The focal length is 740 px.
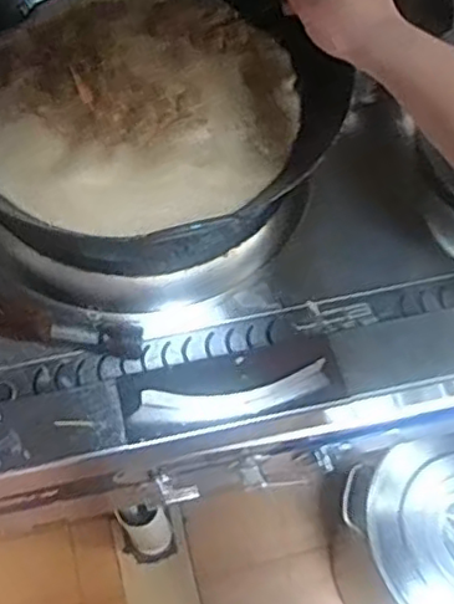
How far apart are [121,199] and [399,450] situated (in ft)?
2.336

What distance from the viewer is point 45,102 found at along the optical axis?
0.837 m

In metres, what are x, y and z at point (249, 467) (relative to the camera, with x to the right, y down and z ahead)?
(0.026, 0.212, 0.968)

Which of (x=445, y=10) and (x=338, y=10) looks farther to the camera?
(x=445, y=10)

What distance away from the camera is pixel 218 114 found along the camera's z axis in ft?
2.801

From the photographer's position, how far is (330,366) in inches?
32.47

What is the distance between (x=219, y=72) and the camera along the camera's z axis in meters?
0.887

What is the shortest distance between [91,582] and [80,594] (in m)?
0.032

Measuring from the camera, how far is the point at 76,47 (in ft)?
2.877

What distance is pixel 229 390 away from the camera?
2.631 ft

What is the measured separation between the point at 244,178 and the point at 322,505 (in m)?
0.979

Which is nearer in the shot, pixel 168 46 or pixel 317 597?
pixel 168 46

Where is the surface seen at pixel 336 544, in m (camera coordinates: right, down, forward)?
(0.219, 0.497, 1.580)

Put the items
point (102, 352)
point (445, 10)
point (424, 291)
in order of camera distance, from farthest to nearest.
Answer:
point (445, 10)
point (424, 291)
point (102, 352)

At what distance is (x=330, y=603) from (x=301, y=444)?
0.637 metres

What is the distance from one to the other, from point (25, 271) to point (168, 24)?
0.361 metres

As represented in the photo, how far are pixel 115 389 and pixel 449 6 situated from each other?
79.7cm

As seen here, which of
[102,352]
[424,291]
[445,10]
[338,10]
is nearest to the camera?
[338,10]

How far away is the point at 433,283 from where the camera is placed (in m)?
0.969

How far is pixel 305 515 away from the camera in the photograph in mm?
1595

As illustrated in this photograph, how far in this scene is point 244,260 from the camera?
91.9 centimetres

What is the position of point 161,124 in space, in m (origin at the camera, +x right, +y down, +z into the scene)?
(-0.077, -0.206, 0.842)

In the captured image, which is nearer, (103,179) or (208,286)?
(103,179)
